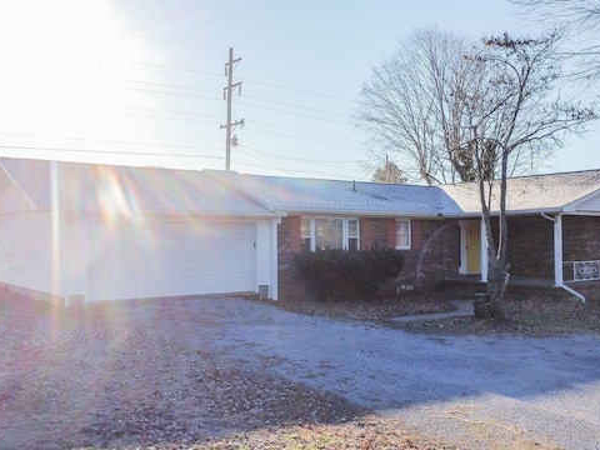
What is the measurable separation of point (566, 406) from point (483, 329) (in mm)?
5763

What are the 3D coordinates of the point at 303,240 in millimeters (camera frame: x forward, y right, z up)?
(17524, 97, -451)

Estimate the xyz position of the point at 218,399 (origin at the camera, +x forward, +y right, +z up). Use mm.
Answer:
(7023, -934, -1999)

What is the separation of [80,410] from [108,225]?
28.0 feet

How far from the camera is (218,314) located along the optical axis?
13439 mm

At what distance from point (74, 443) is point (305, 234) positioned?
12.4 meters

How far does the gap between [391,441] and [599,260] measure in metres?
15.1

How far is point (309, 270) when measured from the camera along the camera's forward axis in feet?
53.9

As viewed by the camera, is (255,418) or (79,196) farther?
(79,196)

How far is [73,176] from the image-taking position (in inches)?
669

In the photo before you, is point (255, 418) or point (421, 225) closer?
point (255, 418)

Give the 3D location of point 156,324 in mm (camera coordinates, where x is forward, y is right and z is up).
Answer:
(12120, -2805, -1955)

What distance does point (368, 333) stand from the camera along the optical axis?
38.4 ft

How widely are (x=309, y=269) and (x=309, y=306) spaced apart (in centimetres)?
124

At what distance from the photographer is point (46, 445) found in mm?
5446

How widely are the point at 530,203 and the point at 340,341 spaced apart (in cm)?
948

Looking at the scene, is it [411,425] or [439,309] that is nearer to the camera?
[411,425]

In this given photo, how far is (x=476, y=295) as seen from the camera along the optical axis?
660 inches

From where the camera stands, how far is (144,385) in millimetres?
7616

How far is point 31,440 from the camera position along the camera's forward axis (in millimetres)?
5570

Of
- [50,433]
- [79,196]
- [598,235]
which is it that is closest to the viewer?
[50,433]

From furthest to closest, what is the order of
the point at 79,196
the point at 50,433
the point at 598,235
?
the point at 598,235 > the point at 79,196 > the point at 50,433

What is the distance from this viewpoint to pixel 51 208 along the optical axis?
1373 centimetres
